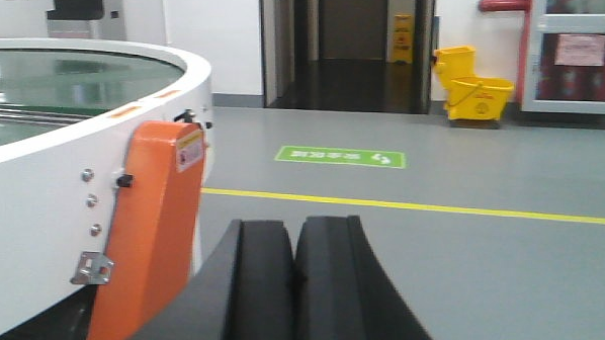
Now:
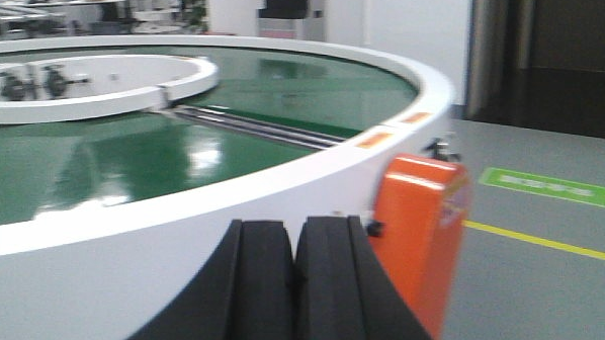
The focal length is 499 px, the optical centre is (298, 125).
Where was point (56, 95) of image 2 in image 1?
out of view
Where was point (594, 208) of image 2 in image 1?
[361, 168]
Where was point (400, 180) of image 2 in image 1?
[143, 140]
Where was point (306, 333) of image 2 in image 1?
on the gripper
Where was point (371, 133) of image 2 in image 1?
[124, 107]
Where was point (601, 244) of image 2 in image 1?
[364, 194]
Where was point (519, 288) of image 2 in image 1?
hidden
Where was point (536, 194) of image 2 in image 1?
[319, 163]
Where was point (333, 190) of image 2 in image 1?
[83, 151]
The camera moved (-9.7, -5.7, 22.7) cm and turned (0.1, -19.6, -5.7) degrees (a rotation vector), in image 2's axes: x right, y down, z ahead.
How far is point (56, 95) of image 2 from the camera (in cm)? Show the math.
In image 1: out of view, so can't triangulate
Estimated depth ≈ 139.4 cm
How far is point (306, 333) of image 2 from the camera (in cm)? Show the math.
In image 1: it moves with the camera, so can't triangulate
Estimated depth ≈ 8.4 cm
